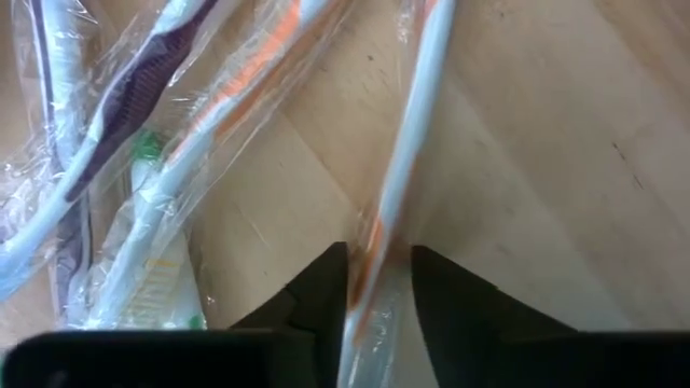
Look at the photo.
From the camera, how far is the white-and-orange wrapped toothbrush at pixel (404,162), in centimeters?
10.0 cm.
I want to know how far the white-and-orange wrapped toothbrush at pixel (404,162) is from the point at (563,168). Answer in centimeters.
4.6 cm.
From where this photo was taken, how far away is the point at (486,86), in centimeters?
9.9 cm.
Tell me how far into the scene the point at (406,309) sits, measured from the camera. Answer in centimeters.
10.7 cm.
